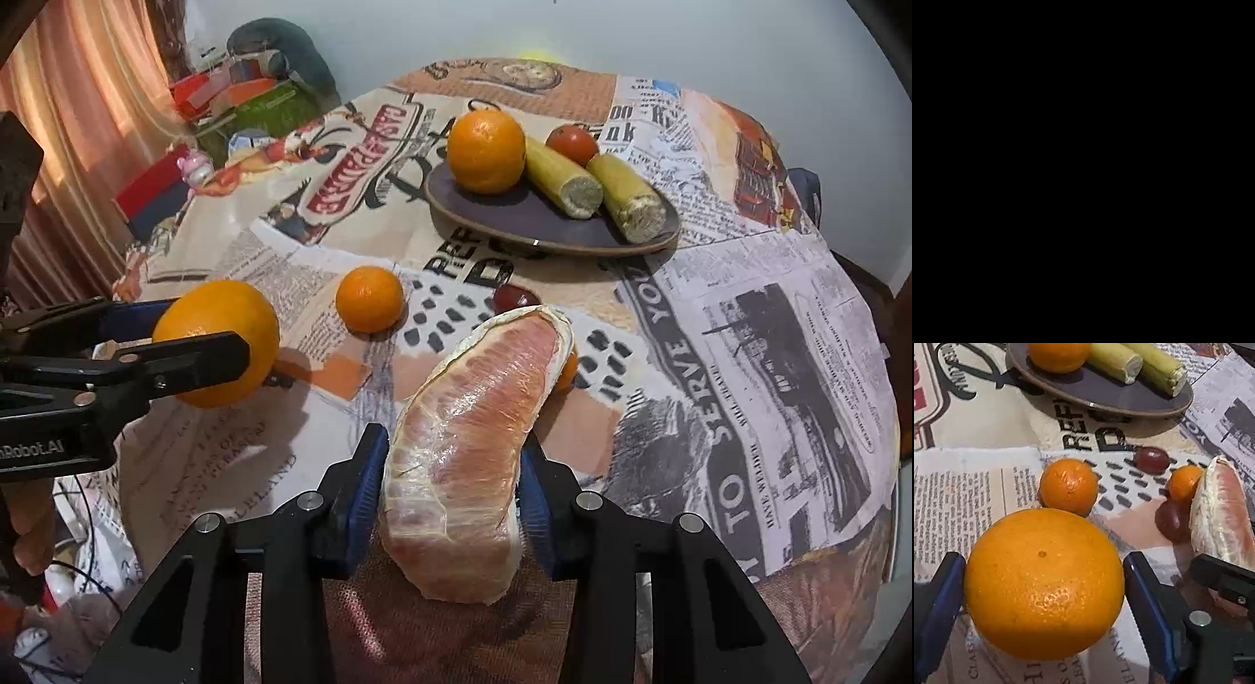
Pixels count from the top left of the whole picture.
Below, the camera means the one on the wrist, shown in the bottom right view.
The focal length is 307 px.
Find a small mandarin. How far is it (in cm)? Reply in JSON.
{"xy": [1068, 487], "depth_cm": 18.3}
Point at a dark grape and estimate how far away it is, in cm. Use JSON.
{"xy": [1169, 517], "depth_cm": 20.0}
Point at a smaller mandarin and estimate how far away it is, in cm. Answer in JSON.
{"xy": [1182, 482], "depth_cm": 20.7}
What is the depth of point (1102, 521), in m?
0.202
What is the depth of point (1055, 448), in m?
0.234
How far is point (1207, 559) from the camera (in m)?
0.146
